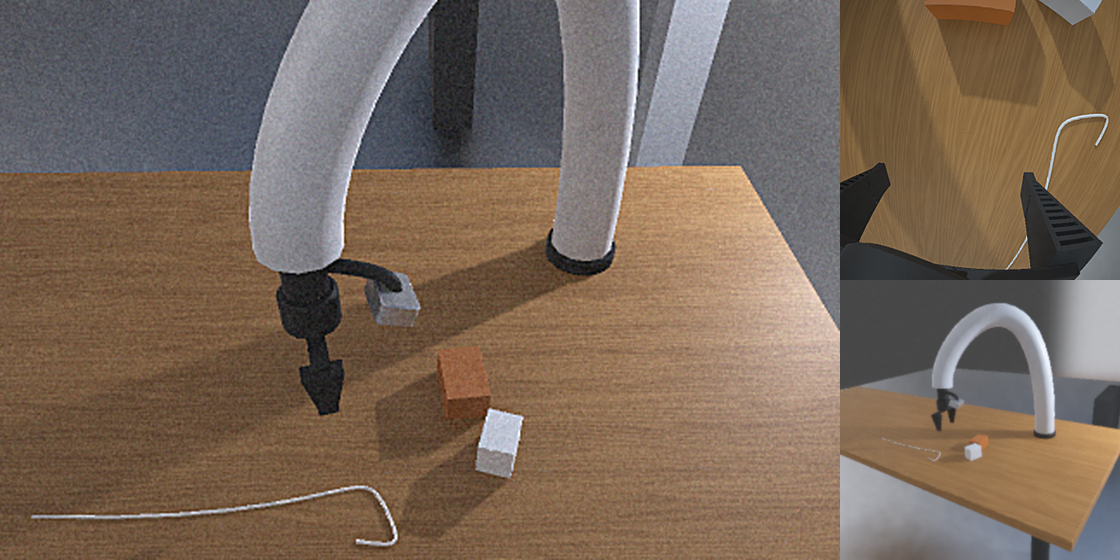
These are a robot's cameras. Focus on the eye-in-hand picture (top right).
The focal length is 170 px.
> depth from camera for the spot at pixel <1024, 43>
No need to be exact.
About 0.14m
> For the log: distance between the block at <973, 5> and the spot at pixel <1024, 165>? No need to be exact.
About 0.16m
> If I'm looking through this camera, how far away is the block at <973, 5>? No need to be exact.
About 0.10m
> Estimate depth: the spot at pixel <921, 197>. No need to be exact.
About 0.20m
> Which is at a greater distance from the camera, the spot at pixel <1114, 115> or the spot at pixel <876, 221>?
The spot at pixel <876, 221>
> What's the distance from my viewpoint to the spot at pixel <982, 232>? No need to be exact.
About 0.22m
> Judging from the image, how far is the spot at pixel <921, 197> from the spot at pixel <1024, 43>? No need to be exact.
About 0.21m
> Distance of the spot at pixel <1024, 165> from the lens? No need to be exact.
About 0.18m
